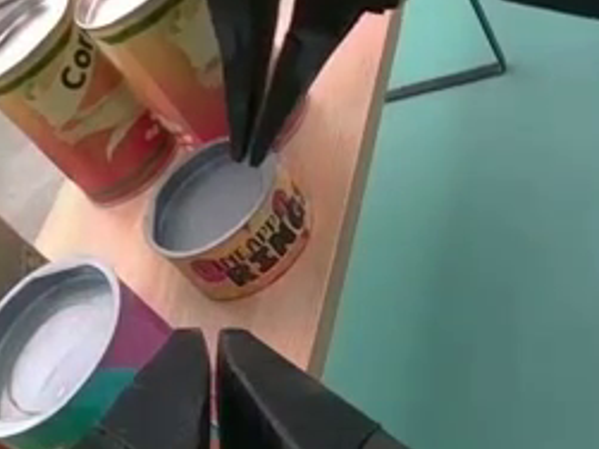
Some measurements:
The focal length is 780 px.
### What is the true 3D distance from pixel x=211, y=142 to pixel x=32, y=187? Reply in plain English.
Straight-line distance, pixel x=211, y=142 to pixel x=32, y=187: 2356 mm.

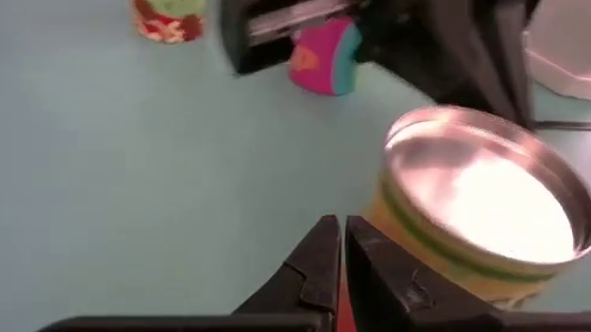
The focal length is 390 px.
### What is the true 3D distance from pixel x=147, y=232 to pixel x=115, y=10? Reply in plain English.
Straight-line distance, pixel x=147, y=232 to pixel x=115, y=10: 283 mm.

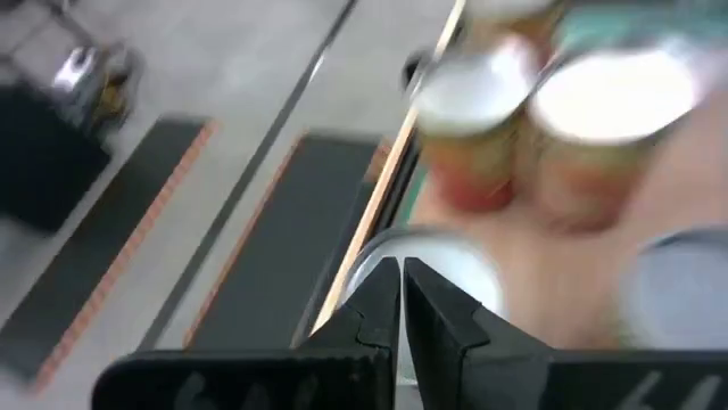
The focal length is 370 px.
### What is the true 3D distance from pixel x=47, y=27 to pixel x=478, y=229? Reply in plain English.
Straight-line distance, pixel x=47, y=27 to pixel x=478, y=229: 4246 mm.

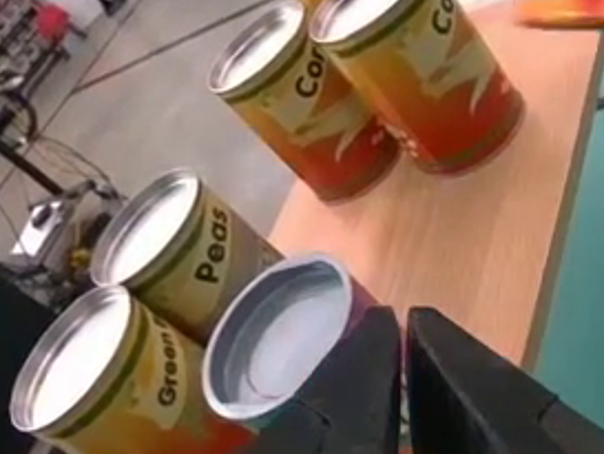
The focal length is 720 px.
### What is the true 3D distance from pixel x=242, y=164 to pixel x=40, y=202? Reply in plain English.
Straight-line distance, pixel x=242, y=164 to pixel x=40, y=202: 1269 mm.

